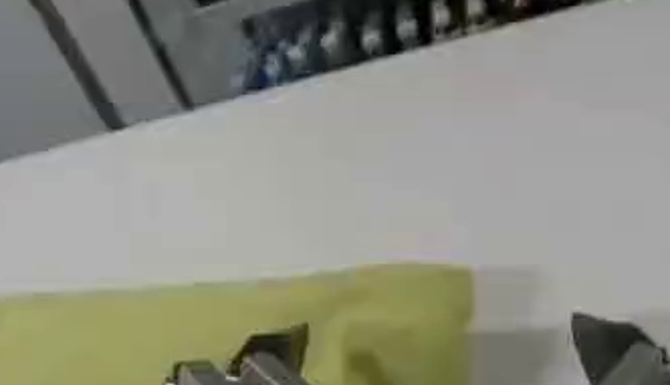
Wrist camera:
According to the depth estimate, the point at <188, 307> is 0.37 metres from the camera.
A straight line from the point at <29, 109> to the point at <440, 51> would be 2.03 metres long.
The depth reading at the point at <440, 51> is 0.55 metres.
